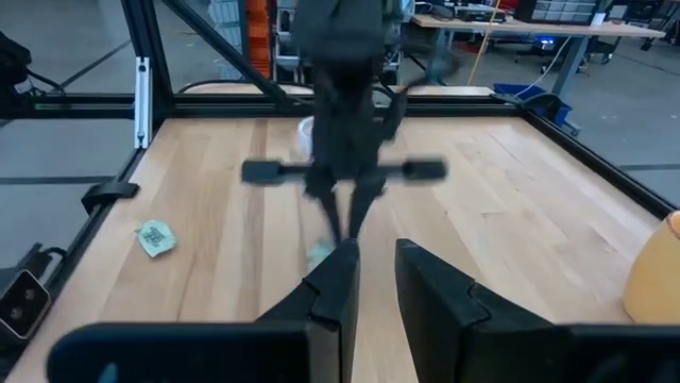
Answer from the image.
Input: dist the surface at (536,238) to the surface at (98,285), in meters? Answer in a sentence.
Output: A straight line from the surface at (536,238) to the surface at (98,285) would be 0.484 metres long.
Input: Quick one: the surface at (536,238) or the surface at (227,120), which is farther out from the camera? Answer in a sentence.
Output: Measured from the camera, the farther of the surface at (227,120) and the surface at (536,238) is the surface at (227,120).
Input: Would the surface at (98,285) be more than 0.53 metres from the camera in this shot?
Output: no
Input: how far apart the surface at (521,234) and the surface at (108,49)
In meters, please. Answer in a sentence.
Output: Measured point to point, the surface at (521,234) and the surface at (108,49) are 3.970 metres apart.
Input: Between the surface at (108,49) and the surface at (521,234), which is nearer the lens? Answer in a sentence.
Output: Of the two, the surface at (521,234) and the surface at (108,49), the one nearest the camera is the surface at (521,234).
